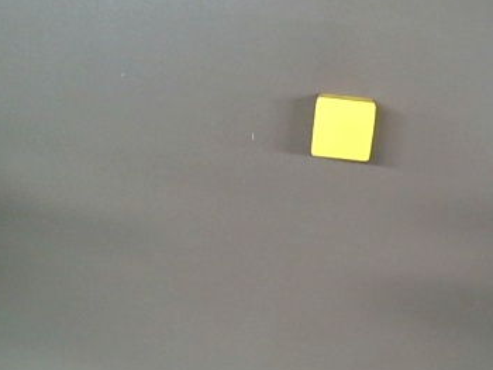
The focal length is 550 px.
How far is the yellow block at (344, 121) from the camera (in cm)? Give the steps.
Physical size: about 5.2 cm
Opposite edges: (340, 157), (347, 96)
Size in the image = sqrt((347 - 340)^2 + (157 - 96)^2) = 61 px
Depth = focal length * physical size / size in the image = 550 * 5.2 / 61 = 46.9 cm
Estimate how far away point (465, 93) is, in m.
0.493
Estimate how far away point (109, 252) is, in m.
0.545
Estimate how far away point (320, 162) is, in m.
0.514
